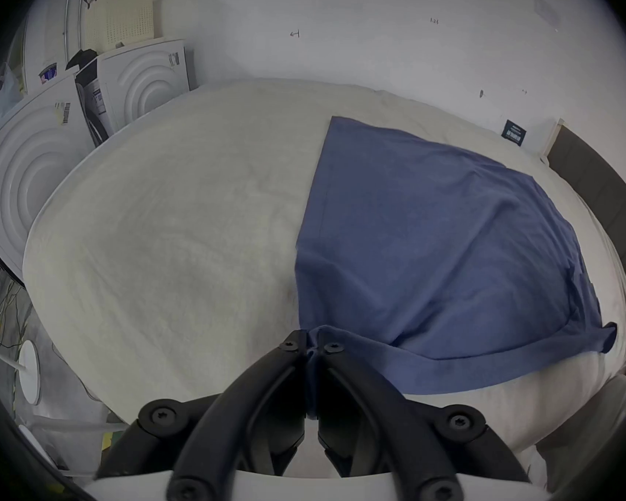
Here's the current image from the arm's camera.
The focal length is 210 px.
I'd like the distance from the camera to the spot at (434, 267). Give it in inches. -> Roughly 7.2 in from the viewpoint.
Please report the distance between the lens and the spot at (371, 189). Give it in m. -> 0.248 m or so.
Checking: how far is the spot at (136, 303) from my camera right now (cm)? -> Roughly 14.5 cm.
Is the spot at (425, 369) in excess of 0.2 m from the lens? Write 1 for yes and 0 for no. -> 0
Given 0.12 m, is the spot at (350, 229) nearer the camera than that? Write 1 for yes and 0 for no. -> 0
